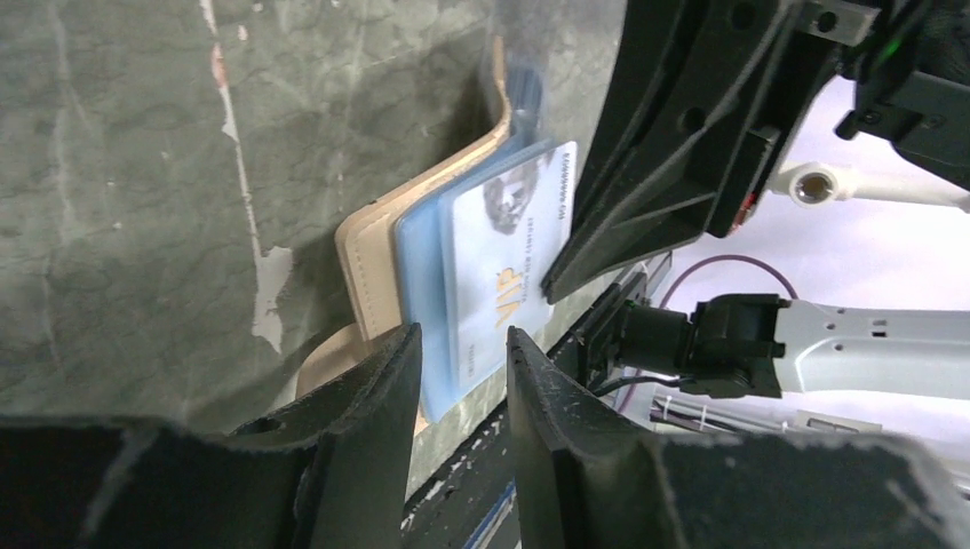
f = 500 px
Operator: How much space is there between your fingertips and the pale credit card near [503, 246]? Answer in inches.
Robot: Approx. 1.3 in
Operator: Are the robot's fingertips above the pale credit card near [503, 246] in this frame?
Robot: No
